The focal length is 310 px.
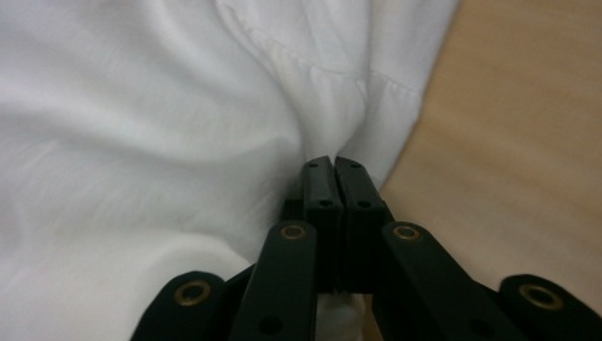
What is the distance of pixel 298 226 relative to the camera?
0.072m

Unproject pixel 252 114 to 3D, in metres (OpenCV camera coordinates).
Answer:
(-0.018, -0.021, 0.117)

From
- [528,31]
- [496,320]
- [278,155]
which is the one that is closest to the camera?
[496,320]

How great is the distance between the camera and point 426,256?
63 mm

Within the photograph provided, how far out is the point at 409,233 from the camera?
2.83 inches

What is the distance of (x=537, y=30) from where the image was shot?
0.472 ft

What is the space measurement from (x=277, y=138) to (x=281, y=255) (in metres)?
0.053

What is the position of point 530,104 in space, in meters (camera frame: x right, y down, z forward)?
(0.101, -0.029, 0.134)

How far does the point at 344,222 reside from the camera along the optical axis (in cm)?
8.2

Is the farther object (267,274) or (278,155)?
(278,155)

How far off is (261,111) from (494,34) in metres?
0.121

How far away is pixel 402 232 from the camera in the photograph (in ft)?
0.238

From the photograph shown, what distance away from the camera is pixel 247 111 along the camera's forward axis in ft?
0.389

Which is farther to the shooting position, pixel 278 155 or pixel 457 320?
pixel 278 155

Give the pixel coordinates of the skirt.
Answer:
(142, 107)

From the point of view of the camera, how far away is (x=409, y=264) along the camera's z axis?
0.061m

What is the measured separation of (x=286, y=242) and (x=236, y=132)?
0.060m

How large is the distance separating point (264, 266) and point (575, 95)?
151mm
